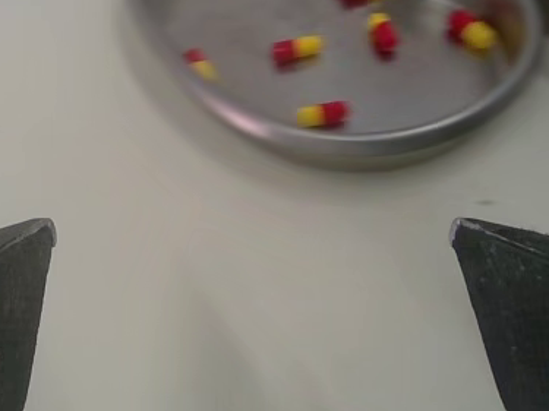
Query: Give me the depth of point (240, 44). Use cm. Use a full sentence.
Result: The range from the camera to point (240, 44) is 23.8 cm.
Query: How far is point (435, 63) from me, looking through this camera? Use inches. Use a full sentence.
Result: The camera is separated from point (435, 63) by 8.6 in.
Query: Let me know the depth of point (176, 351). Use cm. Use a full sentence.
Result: Point (176, 351) has a depth from the camera of 17.0 cm.
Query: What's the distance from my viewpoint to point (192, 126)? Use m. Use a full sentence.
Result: Relative to the camera, point (192, 126) sits at a depth of 0.214 m.
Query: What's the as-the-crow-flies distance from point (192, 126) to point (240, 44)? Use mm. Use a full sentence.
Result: distance from point (192, 126) to point (240, 44) is roughly 48 mm
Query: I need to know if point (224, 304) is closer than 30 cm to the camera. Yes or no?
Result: Yes.
